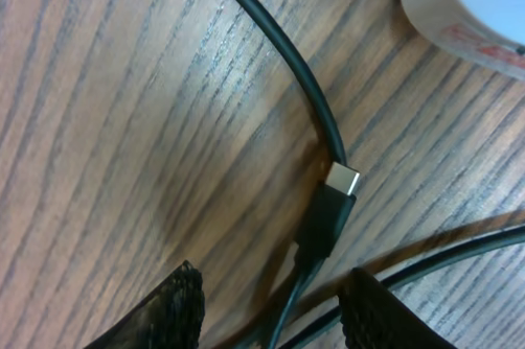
If the socket at [512, 25] drifted to the right in the image, would it gain clearance from the charger at [327, 211]?
Answer: yes
If the only one of the socket at [512, 25] and the charger at [327, 211] left unmoved is the one nearest the lens, is the socket at [512, 25] left unmoved?
Answer: yes
If the charger at [327, 211] rolls and bumps the socket at [512, 25], does the socket at [512, 25] get pushed right or left as the camera sees it?
Answer: right
A shout from the camera bounces off each object. Which of the socket at [512, 25] or the charger at [327, 211] sends its echo back slower?
Answer: the charger
